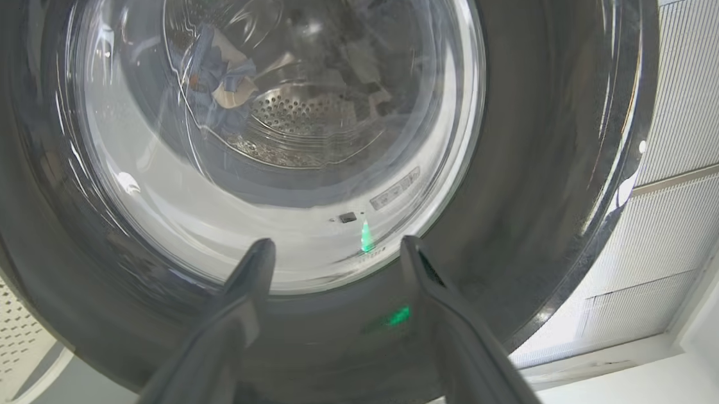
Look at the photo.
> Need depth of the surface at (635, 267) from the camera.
Roughly 180.3 centimeters
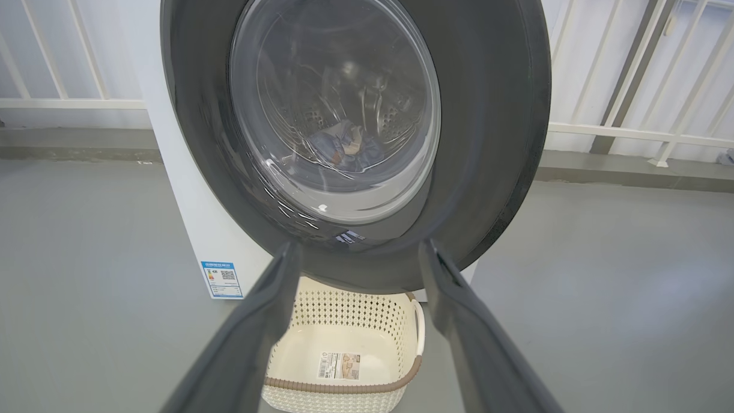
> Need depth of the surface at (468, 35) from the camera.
Roughly 21.8 centimeters
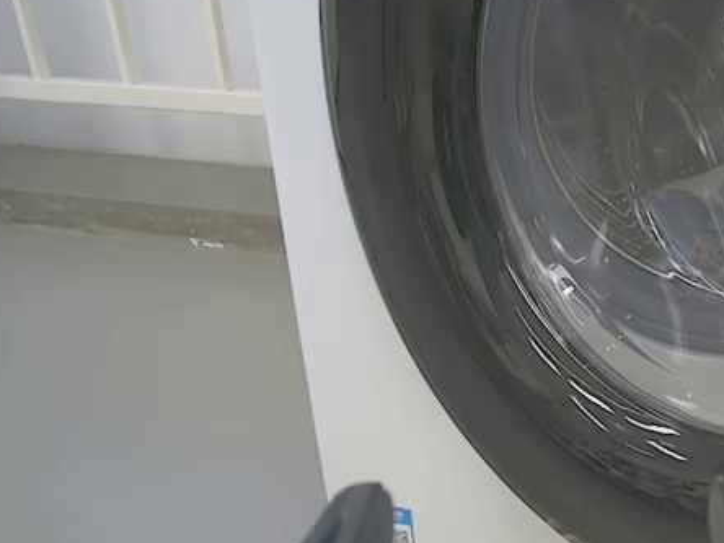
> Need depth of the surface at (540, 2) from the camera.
Roughly 43.1 centimeters
